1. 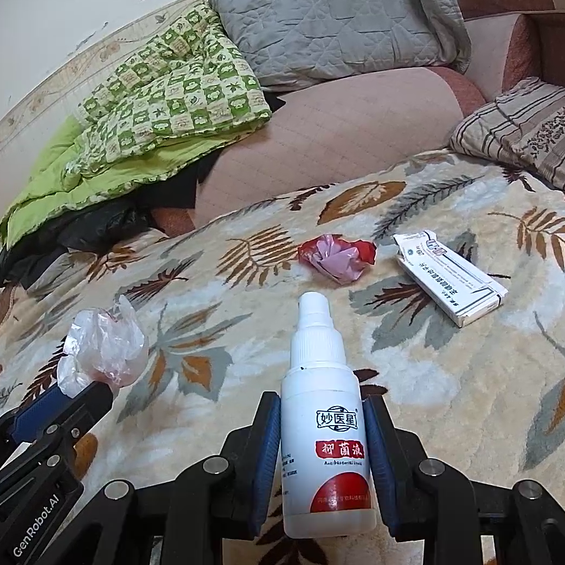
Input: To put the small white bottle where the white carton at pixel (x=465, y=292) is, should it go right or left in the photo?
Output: Right
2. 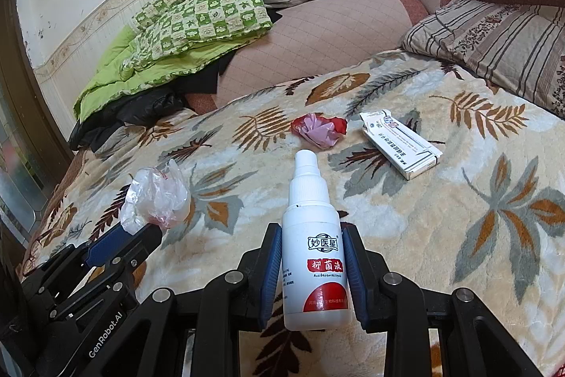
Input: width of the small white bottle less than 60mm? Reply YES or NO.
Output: YES
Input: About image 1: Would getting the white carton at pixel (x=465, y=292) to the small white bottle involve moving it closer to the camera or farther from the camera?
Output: Closer
